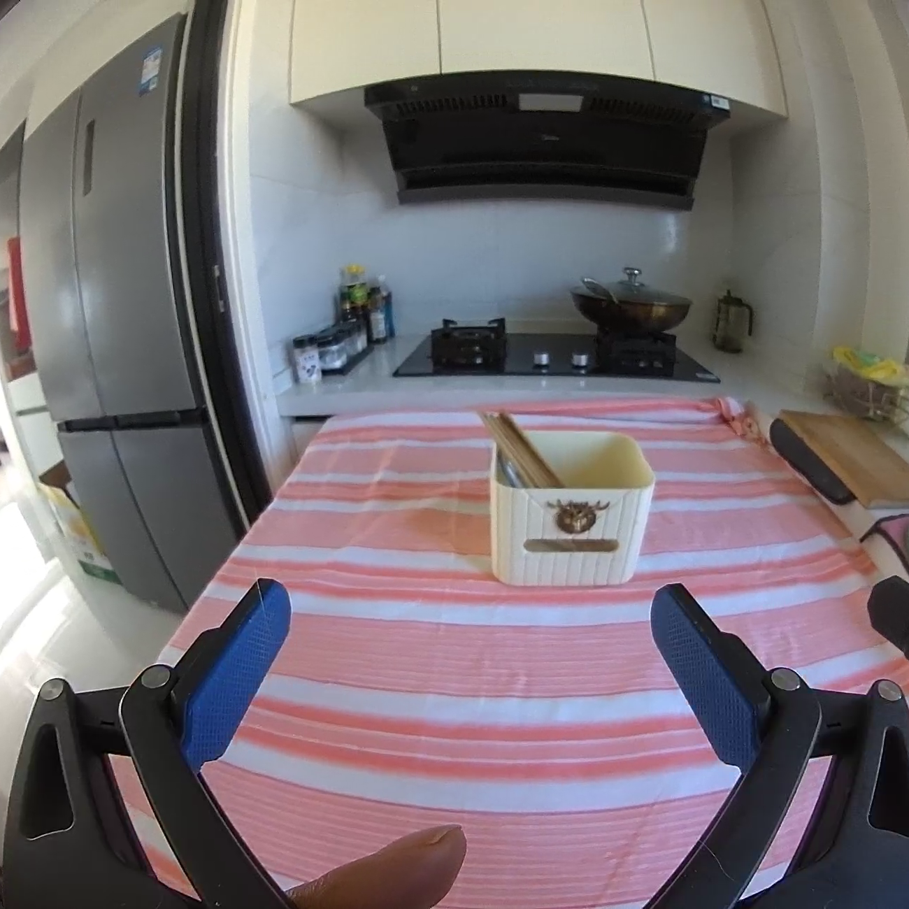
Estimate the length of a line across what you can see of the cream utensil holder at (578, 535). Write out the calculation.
True size ~ 15.4 cm
Opposite edges: (491, 508), (649, 508)
Size in pixels = 649 - 491 = 158 px
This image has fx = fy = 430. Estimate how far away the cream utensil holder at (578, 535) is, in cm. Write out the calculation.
Distance from the camera = focal length * true size / size in pixels = 430 * 15.4 / 158 = 41.9 cm
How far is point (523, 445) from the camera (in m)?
0.488
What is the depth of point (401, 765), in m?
0.272
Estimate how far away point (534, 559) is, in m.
0.429
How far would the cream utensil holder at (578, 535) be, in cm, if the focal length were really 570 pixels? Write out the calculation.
Distance from the camera = focal length * true size / size in pixels = 570 * 15.4 / 158 = 55.6 cm
